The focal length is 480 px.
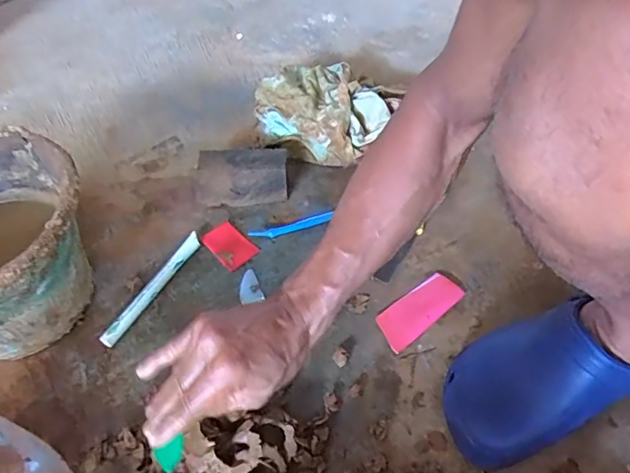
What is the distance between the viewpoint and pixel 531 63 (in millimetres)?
148

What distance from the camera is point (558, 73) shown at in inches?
5.46

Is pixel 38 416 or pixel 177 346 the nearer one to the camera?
pixel 177 346

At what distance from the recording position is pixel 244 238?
638 mm

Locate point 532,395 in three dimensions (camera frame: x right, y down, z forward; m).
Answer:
(0.192, 0.140, 0.427)

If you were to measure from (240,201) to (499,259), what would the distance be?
0.346 m

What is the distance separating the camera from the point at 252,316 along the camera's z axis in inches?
15.80

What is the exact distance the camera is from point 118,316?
1.873ft

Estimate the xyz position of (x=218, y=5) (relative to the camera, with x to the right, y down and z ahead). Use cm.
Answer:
(-21.0, -50.3, 105.7)

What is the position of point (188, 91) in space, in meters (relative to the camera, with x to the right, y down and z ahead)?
(-0.228, -0.260, 0.867)

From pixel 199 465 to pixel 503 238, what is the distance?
43.5 cm

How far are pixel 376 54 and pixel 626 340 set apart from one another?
25.13 inches

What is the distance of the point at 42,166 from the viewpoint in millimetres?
563

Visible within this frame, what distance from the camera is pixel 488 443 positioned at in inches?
16.47

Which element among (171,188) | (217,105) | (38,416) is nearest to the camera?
(38,416)

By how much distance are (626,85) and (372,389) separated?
42.1 cm

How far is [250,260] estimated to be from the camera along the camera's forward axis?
2.022 ft

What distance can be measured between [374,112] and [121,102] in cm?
47.6

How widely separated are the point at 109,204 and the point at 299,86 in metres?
0.332

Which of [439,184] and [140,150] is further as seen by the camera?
[140,150]

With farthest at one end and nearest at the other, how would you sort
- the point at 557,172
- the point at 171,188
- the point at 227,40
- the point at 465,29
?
the point at 227,40
the point at 171,188
the point at 465,29
the point at 557,172

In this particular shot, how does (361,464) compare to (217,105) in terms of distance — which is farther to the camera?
(217,105)

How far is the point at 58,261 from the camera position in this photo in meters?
0.503
